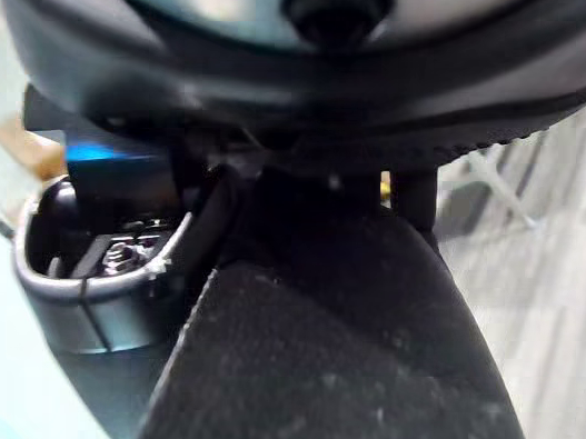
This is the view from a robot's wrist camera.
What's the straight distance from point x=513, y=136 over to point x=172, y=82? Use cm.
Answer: 6.0 centimetres
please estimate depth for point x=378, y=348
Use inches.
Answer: 2.1 inches
